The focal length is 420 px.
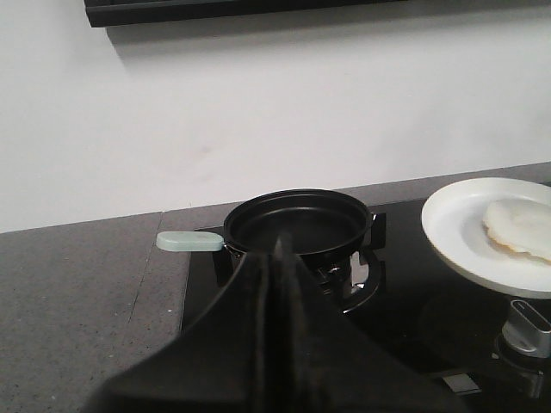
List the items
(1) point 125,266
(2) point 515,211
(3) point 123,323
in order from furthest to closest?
1. (1) point 125,266
2. (3) point 123,323
3. (2) point 515,211

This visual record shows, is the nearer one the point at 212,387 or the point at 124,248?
the point at 212,387

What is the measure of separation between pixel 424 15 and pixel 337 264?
468 millimetres

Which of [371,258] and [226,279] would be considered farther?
[371,258]

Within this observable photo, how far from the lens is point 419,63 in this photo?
28.09 inches

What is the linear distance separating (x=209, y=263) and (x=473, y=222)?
333 millimetres

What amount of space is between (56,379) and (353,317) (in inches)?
11.74

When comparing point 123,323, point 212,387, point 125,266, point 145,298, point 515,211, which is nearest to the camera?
point 212,387

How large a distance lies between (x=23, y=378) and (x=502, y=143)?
81.7 cm

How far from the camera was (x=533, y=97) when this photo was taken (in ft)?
2.52

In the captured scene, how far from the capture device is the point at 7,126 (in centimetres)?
67.1

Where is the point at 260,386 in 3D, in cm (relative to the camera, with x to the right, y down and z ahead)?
(-0.3, 3.3, 7.1)

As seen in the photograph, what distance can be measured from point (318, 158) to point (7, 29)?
0.52 metres

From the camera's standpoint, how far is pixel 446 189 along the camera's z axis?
465 millimetres

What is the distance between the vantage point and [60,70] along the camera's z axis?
2.121 feet

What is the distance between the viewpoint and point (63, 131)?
685 mm

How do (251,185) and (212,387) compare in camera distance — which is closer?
(212,387)

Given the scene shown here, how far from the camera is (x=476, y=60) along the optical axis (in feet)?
2.38

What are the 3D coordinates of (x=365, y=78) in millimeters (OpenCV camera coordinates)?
(151, -183, 713)

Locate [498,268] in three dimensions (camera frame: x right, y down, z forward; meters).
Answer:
(0.191, 0.069, 0.367)

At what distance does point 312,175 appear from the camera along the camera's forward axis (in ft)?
2.55

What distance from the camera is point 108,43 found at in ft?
2.10

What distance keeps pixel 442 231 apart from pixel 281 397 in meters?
0.38
